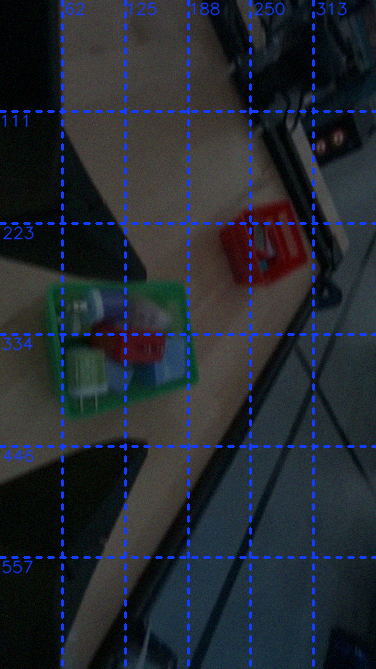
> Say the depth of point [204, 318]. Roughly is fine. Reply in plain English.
From where the picture was taken, point [204, 318] is about 47 cm away.
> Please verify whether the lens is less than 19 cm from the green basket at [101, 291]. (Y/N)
N
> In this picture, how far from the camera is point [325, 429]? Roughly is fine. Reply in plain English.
In camera coordinates, point [325, 429] has a depth of 244 cm.
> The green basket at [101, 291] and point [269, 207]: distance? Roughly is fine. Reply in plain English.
Measured in 3D, the distance from the green basket at [101, 291] to point [269, 207] is 35 cm.
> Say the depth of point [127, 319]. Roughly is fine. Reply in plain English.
The distance from the camera to point [127, 319] is 34 cm.
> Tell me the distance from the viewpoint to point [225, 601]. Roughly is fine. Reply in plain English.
Seen from the camera, point [225, 601] lies at a depth of 159 cm.
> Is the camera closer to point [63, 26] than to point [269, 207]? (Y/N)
Y
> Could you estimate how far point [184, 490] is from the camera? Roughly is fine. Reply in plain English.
By my estimate, point [184, 490] is 41 cm from the camera.
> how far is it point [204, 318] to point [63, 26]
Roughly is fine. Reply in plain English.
The actual distance between point [204, 318] and point [63, 26] is close to 37 cm.
